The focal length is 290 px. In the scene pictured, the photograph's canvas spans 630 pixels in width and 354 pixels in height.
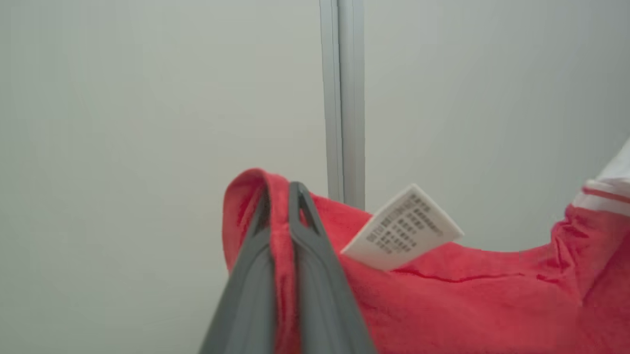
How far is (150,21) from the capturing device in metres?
0.317

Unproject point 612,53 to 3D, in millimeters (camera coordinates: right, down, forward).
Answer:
(654, -272, 638)

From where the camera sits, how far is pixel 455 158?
0.530 metres

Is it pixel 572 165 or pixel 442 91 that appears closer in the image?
pixel 442 91

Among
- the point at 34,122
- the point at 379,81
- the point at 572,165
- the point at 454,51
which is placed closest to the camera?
the point at 34,122

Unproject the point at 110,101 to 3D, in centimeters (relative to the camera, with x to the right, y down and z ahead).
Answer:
(-23.9, -8.8, 31.5)

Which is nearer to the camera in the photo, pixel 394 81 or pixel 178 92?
pixel 178 92

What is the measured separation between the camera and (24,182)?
295mm

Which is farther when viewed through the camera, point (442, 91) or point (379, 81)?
point (442, 91)

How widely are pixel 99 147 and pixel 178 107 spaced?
104 millimetres

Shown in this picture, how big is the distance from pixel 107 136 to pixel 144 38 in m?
0.124

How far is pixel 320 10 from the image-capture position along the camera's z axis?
1.284ft

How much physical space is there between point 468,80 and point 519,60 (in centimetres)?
12.5

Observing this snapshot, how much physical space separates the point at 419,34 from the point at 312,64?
185 mm

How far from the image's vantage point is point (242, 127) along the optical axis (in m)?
0.379

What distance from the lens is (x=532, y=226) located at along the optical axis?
652mm

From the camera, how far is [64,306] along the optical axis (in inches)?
13.10

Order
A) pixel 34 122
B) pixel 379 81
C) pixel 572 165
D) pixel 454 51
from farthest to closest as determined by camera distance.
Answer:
pixel 572 165
pixel 454 51
pixel 379 81
pixel 34 122

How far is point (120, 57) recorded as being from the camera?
1.023 ft

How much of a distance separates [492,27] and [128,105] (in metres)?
0.581

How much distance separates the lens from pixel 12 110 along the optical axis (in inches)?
10.98

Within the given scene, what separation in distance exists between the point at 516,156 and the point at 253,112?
0.524 meters

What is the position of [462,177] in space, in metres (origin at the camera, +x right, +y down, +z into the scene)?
(0.269, 0.000, 0.545)
